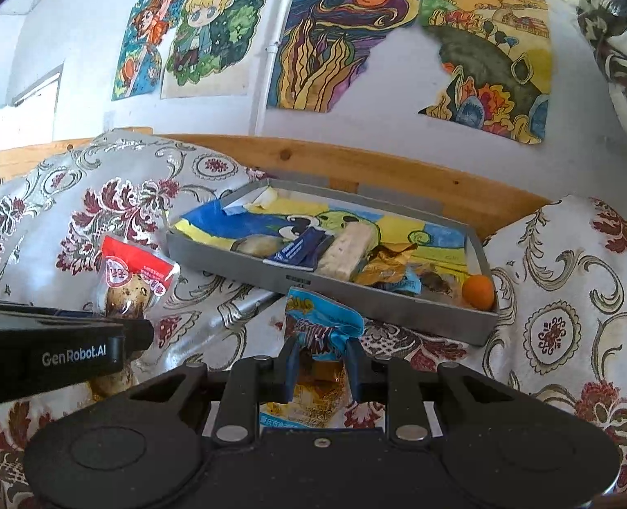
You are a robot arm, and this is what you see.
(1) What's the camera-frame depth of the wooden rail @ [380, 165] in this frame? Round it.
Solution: Roughly 47 centimetres from the viewpoint.
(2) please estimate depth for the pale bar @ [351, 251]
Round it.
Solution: That's 32 centimetres.
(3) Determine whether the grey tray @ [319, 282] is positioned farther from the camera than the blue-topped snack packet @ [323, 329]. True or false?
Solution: True.
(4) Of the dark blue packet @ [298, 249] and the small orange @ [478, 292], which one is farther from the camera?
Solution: The dark blue packet is the more distant one.
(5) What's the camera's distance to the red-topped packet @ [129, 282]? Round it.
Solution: 17 centimetres.
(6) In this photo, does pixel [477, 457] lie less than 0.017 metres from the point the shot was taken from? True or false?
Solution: False.
